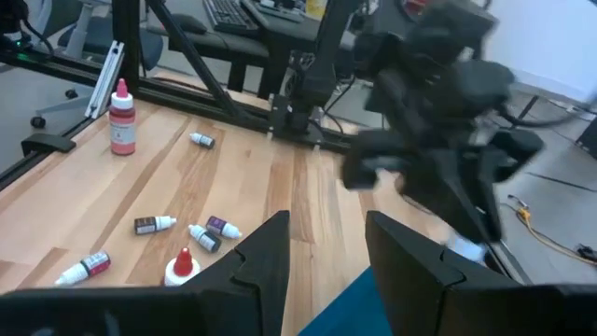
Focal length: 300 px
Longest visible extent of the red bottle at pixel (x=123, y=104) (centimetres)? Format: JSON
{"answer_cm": 11.8}

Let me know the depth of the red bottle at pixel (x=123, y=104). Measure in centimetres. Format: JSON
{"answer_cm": 43.5}

